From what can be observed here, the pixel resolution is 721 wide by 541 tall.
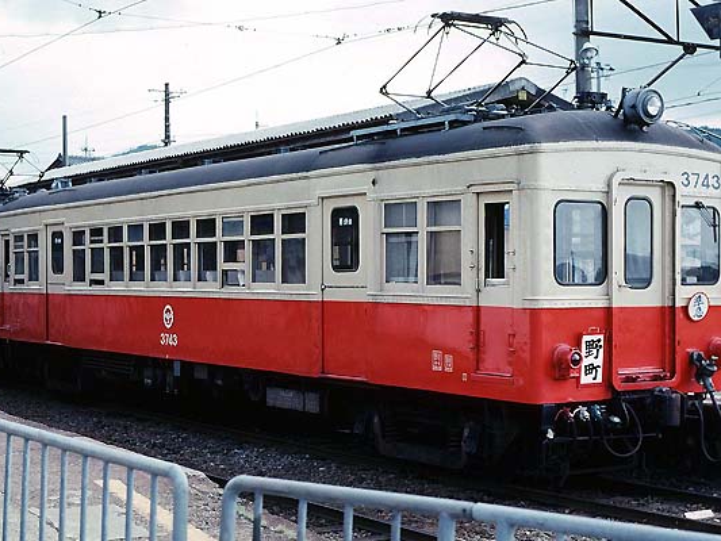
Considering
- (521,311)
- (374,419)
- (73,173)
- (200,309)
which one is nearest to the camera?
(521,311)

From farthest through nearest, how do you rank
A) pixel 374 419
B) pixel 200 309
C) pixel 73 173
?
pixel 73 173 → pixel 200 309 → pixel 374 419

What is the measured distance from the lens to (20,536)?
17.7 feet

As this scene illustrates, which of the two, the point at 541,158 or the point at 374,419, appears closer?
the point at 541,158

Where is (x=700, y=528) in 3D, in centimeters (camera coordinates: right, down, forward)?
(258, 196, 864)

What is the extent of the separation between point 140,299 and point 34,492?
9.24 m

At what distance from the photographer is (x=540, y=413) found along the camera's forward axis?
9294mm

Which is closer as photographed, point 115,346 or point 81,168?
point 115,346

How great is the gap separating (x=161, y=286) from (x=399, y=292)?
15.3 feet

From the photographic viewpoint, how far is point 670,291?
10.1 m

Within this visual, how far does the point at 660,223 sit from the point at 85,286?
8995 mm

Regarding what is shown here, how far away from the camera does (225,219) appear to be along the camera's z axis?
12989 mm

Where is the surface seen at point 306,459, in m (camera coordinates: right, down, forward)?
(-0.57, 1.98, 11.97)

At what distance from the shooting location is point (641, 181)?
390 inches

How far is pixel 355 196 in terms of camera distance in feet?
36.1

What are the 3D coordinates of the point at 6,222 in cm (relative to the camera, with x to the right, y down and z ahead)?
(-595, -81, 1917)

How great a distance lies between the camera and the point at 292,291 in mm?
11834

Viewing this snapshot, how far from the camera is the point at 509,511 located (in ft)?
11.1

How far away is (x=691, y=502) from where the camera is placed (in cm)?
982

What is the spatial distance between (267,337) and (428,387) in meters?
2.69

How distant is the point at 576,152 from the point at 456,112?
1.67 m

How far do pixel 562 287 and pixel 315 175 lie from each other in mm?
3163

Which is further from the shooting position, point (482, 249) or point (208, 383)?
point (208, 383)
